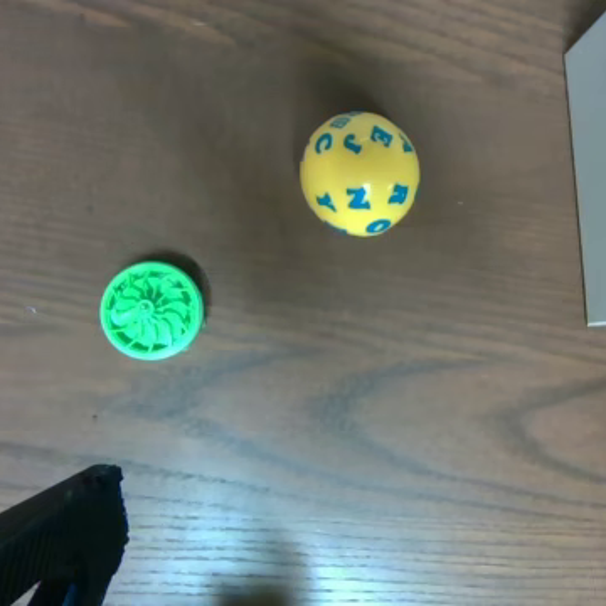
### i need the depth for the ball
It's roughly 27.2 centimetres from the lens.

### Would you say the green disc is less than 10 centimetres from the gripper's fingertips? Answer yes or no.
no

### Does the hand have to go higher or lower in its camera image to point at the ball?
It's up.

